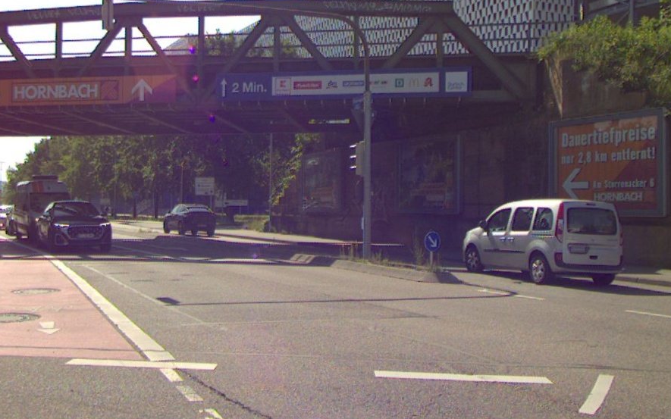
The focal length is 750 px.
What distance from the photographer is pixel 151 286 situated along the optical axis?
13280 millimetres

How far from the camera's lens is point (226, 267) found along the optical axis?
56.7ft

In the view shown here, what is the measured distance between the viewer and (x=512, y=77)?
26.6 m

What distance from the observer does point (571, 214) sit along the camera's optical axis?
1608 cm

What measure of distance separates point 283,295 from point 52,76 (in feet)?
62.9

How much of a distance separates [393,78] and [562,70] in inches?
214

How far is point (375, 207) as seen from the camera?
1304 inches

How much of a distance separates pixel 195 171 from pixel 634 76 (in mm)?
47345

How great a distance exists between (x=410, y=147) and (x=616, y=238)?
14690 mm

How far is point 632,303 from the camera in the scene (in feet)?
41.2

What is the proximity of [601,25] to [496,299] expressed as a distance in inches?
595

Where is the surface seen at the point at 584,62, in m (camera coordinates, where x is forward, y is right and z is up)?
(23.70, 7.41, 4.30)

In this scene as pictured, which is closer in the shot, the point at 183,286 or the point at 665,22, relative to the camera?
the point at 183,286

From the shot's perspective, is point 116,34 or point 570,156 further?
point 116,34

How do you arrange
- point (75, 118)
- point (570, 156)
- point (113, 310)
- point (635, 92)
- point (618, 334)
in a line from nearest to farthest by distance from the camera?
point (618, 334) < point (113, 310) < point (635, 92) < point (570, 156) < point (75, 118)

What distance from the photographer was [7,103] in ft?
92.0

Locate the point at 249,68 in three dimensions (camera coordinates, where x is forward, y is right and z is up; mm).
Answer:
(26814, -3149, 4915)

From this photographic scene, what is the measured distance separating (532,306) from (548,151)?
1328 cm

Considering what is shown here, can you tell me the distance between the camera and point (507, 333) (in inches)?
365

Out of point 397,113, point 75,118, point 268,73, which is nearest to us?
point 268,73

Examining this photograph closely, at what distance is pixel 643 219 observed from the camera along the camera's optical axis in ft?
71.4

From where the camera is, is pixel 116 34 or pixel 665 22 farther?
pixel 116 34

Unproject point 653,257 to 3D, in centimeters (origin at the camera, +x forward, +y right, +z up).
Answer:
(2150, 842, -122)
